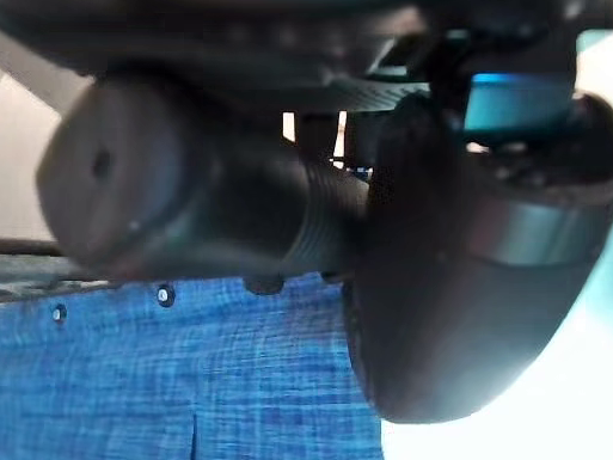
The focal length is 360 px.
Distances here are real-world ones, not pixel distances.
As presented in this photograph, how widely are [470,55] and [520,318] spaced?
40mm

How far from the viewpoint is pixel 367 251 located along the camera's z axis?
0.074 meters

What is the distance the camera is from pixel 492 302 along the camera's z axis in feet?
0.177

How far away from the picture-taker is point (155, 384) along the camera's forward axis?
21.5cm

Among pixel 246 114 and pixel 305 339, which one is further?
pixel 305 339

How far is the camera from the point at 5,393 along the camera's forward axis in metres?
0.296

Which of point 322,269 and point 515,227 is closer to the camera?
point 515,227

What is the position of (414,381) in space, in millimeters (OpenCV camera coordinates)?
(20, 28, 66)

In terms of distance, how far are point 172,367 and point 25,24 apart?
0.669 feet

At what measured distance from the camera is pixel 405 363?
2.58 inches

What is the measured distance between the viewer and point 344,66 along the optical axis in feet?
0.184

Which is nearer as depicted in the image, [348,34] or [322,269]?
[348,34]

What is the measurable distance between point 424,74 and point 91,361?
0.284 m

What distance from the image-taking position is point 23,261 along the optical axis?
0.254 metres

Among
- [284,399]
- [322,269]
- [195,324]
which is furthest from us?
[195,324]

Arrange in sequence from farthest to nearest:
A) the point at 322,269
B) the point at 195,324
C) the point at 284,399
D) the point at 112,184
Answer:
the point at 195,324, the point at 284,399, the point at 322,269, the point at 112,184

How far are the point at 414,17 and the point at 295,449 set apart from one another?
0.158 m

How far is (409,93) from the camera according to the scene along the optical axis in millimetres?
68

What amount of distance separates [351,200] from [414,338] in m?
0.029

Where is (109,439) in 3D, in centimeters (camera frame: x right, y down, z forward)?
(-12.6, 13.4, 22.5)

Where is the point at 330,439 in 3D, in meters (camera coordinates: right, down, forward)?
(0.010, 0.083, 0.142)

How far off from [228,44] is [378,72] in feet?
0.095

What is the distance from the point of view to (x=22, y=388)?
0.285 meters
